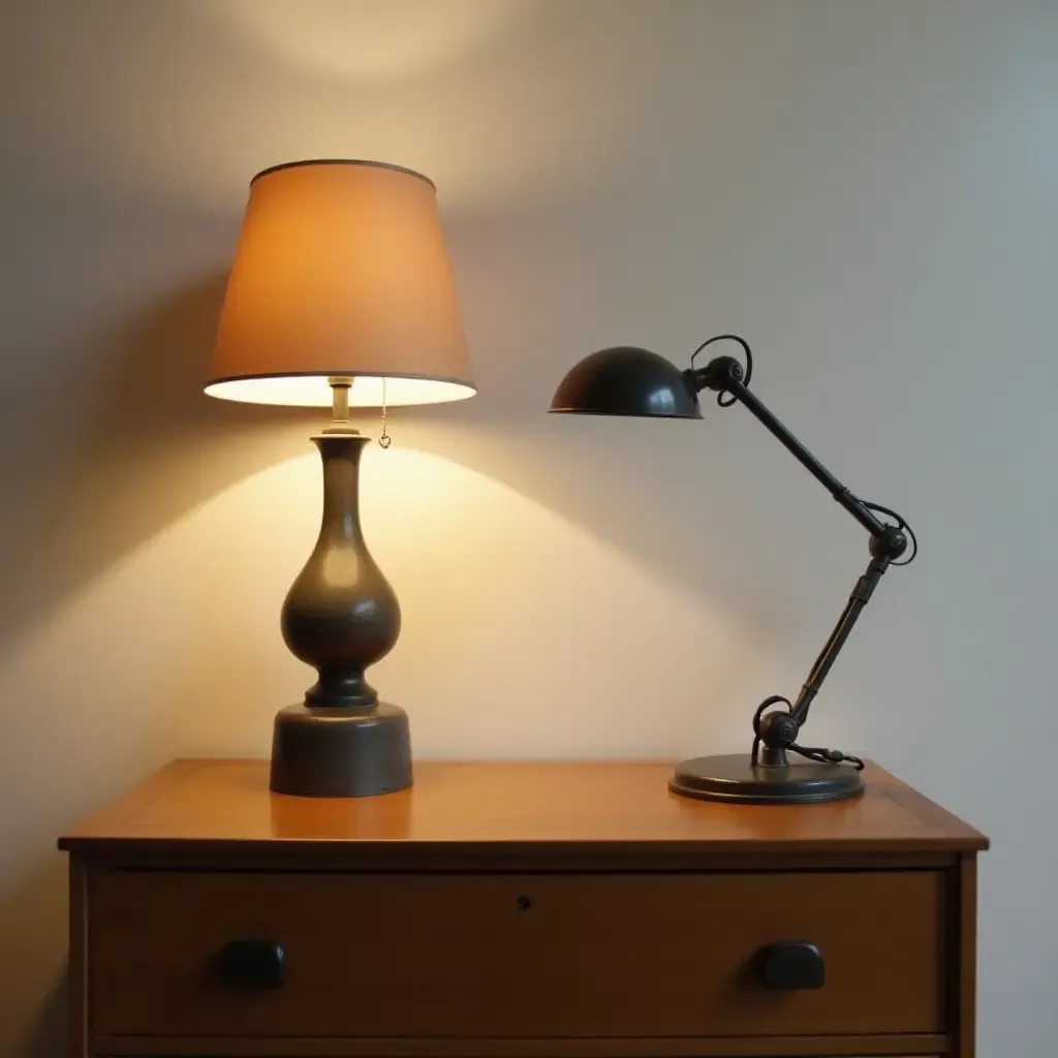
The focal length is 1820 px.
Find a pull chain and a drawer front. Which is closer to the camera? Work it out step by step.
Pull chain: pixel (384, 435), depth ~ 187.8 cm
Drawer front: pixel (515, 954), depth ~ 155.4 cm
Depths: 155.4 < 187.8
Closer: drawer front
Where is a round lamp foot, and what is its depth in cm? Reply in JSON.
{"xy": [764, 781], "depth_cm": 167.7}
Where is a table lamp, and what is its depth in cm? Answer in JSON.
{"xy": [343, 350], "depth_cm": 161.6}
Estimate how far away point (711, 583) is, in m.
1.925
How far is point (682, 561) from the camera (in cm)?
192.3
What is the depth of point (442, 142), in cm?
191.9
